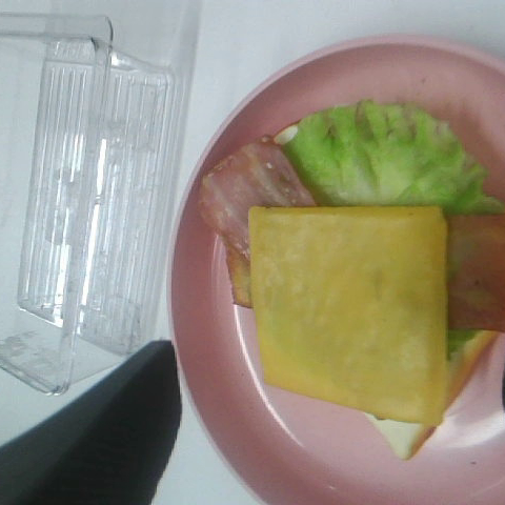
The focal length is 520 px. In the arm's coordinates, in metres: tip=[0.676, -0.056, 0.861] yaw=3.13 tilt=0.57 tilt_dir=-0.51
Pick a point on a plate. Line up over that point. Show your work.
Plate: pixel (300, 449)
Going straight down, the gripper lands at: (437, 298)
Offset right in the image ≈ -0.072 m
Offset up in the image ≈ -0.088 m
Image right, in the arm's axes = (cos(yaw), sin(yaw)) = (cos(3.13), sin(3.13)) = (-1.000, 0.012)
Image up, in the arm's axes = (-sin(yaw), cos(yaw)) = (-0.012, -1.000)
Move = offset right × image right + offset up × image up = -0.072 × (-1.000, 0.012) + (-0.088) × (-0.012, -1.000) = (0.073, 0.087) m
New position = tip + move = (0.676, -0.056) + (0.073, 0.087) = (0.749, 0.031) m
Length of the move = √(0.073² + 0.087²) = 0.114 m
Lined up already (within 0.02 m)? 0.114 ≥ 0.02, so no
